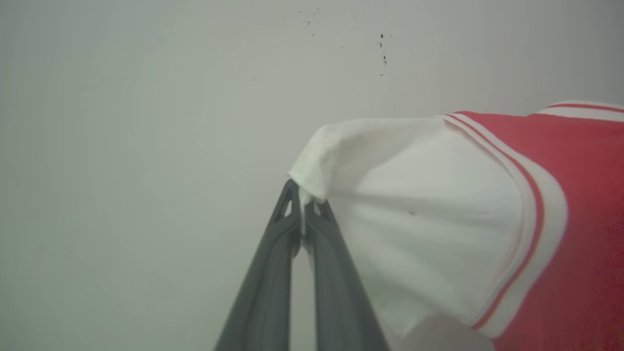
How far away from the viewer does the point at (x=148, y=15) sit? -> 332 millimeters
